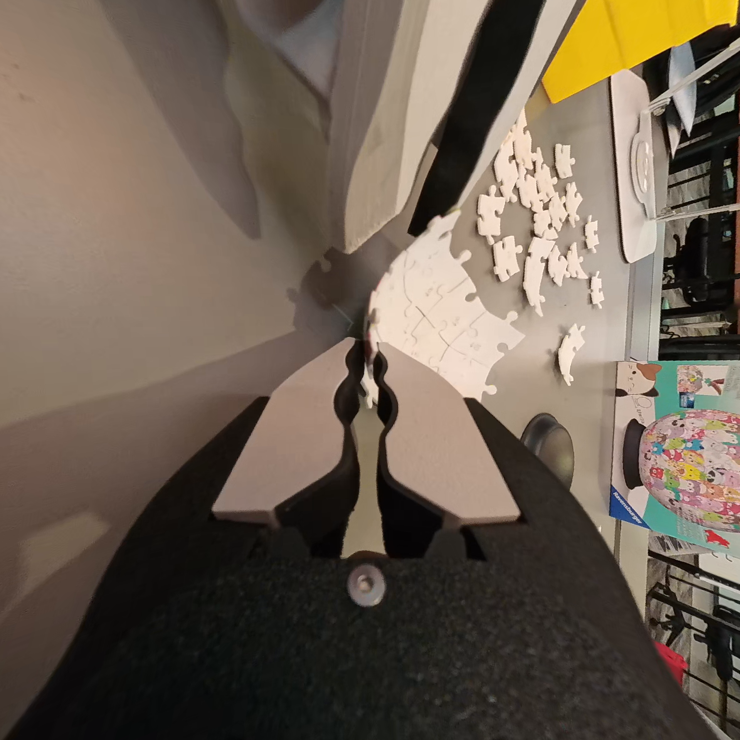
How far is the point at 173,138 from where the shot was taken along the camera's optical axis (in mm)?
104

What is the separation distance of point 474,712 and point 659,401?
1.472 feet

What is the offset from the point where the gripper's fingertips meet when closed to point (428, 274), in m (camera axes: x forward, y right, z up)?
(0.007, 0.029, 0.036)

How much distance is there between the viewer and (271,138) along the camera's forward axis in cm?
12.4

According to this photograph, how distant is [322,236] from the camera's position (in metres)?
0.139

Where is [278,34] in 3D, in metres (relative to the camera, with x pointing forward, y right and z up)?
(0.071, -0.021, 0.077)

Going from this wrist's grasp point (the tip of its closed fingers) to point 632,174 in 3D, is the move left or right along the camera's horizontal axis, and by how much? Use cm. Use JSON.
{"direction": "right", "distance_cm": 33.2}

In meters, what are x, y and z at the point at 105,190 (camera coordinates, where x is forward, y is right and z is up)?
(0.094, -0.080, 0.054)

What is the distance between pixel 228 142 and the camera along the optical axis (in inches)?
4.49

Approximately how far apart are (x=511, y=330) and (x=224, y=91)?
16.8 cm

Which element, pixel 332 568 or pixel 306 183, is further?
pixel 306 183

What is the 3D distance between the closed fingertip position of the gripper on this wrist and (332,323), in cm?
2.0

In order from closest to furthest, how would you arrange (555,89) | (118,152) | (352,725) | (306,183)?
(352,725)
(118,152)
(306,183)
(555,89)

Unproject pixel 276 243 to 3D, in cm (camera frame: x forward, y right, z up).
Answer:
(12.6, -3.8, 5.1)

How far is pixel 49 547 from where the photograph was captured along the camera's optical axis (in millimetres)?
87

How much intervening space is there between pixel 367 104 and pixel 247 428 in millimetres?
79

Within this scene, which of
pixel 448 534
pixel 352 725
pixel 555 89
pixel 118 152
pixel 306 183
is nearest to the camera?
pixel 352 725

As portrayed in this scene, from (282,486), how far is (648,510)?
1.510 feet

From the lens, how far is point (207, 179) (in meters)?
0.111

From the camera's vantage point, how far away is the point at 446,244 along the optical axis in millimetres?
141

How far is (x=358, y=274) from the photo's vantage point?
151 millimetres

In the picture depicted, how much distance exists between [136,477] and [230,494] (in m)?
0.057

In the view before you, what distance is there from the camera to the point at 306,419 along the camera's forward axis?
85 millimetres

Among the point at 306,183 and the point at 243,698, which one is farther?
the point at 306,183

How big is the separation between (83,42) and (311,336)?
109 millimetres

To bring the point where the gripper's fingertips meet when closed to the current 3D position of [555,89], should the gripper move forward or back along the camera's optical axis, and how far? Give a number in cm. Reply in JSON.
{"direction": "forward", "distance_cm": 11.3}

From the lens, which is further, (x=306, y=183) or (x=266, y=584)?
(x=306, y=183)
